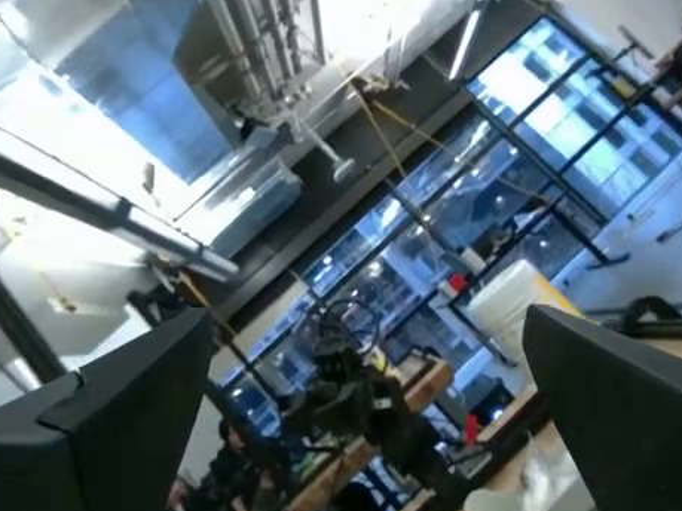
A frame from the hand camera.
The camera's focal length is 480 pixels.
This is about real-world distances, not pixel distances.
(1) How far is the spot at column 229, row 125 from the spot at column 620, row 124?
Solution: The spot at column 620, row 124 lies at a distance from the spot at column 229, row 125 of about 3.48 meters.
(2) how far away is the spot at column 229, row 125 from the camera in this shot
Solution: The spot at column 229, row 125 sits 3.45 meters from the camera.
(3) Which is the more faraway one, the spot at column 306, row 272 or the spot at column 189, row 155?
Solution: Measured from the camera, the farther of the spot at column 306, row 272 and the spot at column 189, row 155 is the spot at column 306, row 272.
(4) From the camera's point of view, which is nearer: the spot at column 339, row 55 or the spot at column 401, row 104?
Solution: Of the spot at column 339, row 55 and the spot at column 401, row 104, the one in front from the camera's view is the spot at column 339, row 55.
(5) does the camera sit more than 3 meters from the spot at column 620, row 124
(yes/no)
Solution: Yes.
(6) How far back from the lens is the spot at column 495, row 268?
Solution: Looking through the camera, the spot at column 495, row 268 is about 4.35 meters away.
(7) Any idea how far the spot at column 401, row 104 is from the spot at column 339, row 55?
Solution: Straight-line distance, the spot at column 401, row 104 to the spot at column 339, row 55: 1.10 meters.
